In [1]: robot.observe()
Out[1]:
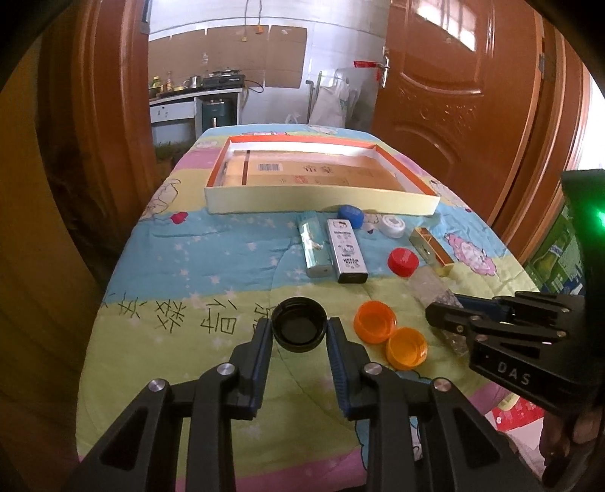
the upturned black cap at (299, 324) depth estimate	4.9 in
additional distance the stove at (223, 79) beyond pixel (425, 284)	38.9 in
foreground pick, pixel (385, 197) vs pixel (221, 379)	pixel (221, 379)
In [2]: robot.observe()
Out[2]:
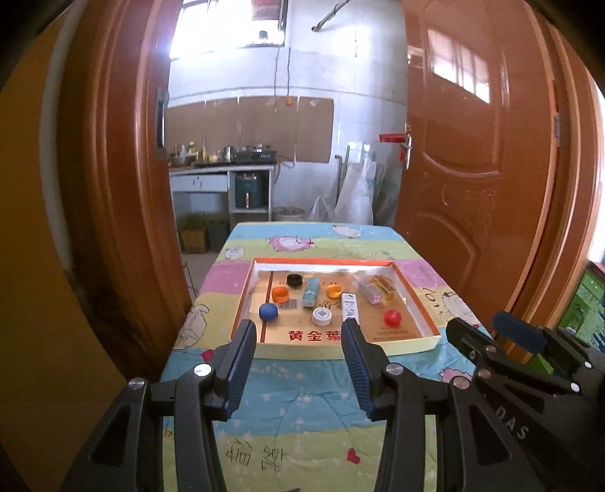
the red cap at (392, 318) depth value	13.7 in
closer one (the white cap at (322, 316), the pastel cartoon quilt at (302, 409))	the pastel cartoon quilt
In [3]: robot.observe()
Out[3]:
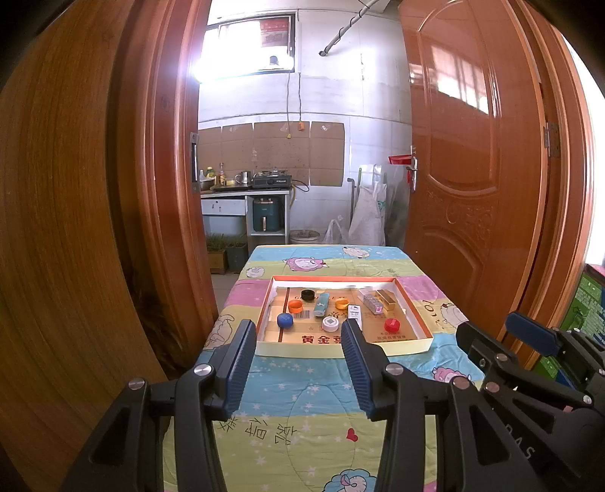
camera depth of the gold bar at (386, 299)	18.5 in
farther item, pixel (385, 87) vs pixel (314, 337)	pixel (385, 87)
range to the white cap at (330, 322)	16.1 in
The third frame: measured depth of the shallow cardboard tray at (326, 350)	13.4 in
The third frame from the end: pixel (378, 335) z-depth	5.9 in
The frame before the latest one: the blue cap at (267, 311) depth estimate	13.7 in
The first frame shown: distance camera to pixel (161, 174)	61.5 in
